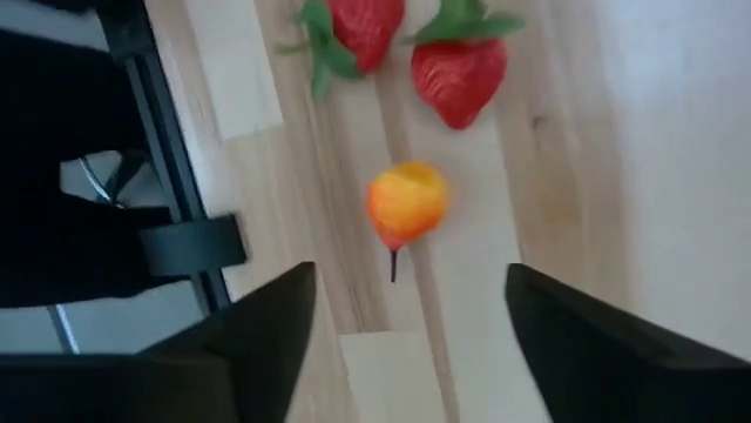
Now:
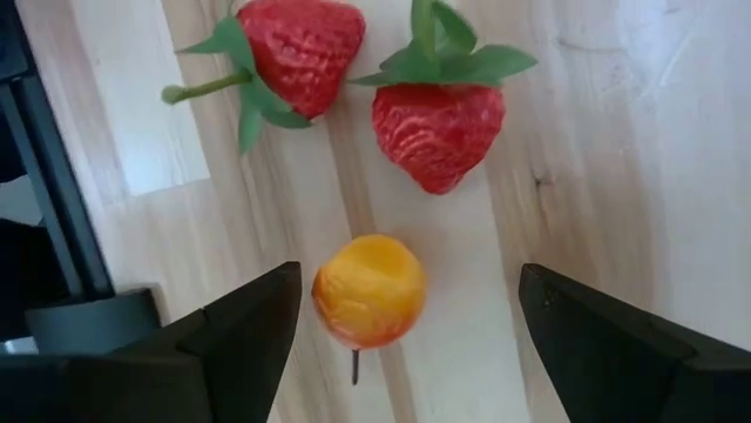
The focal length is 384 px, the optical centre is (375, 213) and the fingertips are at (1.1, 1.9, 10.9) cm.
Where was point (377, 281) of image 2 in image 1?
[413, 188]
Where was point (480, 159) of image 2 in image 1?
[490, 97]
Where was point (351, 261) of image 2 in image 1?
[394, 175]
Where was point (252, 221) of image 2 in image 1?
[315, 157]
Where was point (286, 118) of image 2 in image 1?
[348, 71]
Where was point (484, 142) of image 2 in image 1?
[492, 83]
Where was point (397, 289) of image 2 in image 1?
[429, 194]
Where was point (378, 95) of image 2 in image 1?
[415, 51]
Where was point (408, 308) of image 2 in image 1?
[435, 209]
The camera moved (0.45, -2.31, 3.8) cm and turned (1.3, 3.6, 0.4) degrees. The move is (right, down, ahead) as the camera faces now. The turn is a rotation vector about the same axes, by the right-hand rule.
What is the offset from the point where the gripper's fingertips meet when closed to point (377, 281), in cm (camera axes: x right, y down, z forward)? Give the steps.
Same point in image 1: (413, 188)
Lens distortion: small
With the camera's turn undone = (413, 188) rotated by (-1.3, -3.6, -0.4) degrees = (389, 197)
Parallax in y = 197 − 281 = -84 px
Pixels from centre = 197 − 213 = -16 px
Depth = (focal length × move down − pixels from centre × move ahead) / parallax = (384 × (-2.31) − (-16) × 3.8) / (-84) = (-887.04 − (-60.8)) / (-84) = -826.24 / (-84) = 9.8 cm
Right of the camera = (x − centre x) × depth / focal length = (377 − 375) × 9.8 / 384 = 0.1 cm
Down from the camera = (y − centre y) × depth / focal length = (281 − 213) × 9.8 / 384 = 1.7 cm
From the fingertips = (right, down, depth) − fingertips = (0.1, 1.7, 9.8) − (1.1, 1.9, 10.9) = (-1.0, -0.2, -1.1) cm
If I closed now, would that point be between the fingertips? yes
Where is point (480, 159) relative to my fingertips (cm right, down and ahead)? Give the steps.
Same point in image 1: (490, 97)
Lens distortion: small
With the camera's turn undone = (490, 97) rotated by (-1.3, -3.6, -0.4) degrees = (463, 108)
Parallax in y = 108 − 159 = -51 px
Pixels from centre = 108 − 213 = -105 px
Depth = (focal length × move down − pixels from centre × move ahead) / parallax = (384 × (-2.31) − (-105) × 3.8) / (-51) = (-887.04 − (-399)) / (-51) = -488.04 / (-51) = 9.6 cm
Right of the camera = (x − centre x) × depth / focal length = (480 − 375) × 9.6 / 384 = 2.6 cm
Down from the camera = (y − centre y) × depth / focal length = (159 − 213) × 9.6 / 384 = -1.3 cm
From the fingertips = (right, down, depth) − fingertips = (2.6, -1.3, 9.6) − (1.1, 1.9, 10.9) = (1.5, -3.2, -1.3) cm
If I closed now, would that point be between the fingertips? no
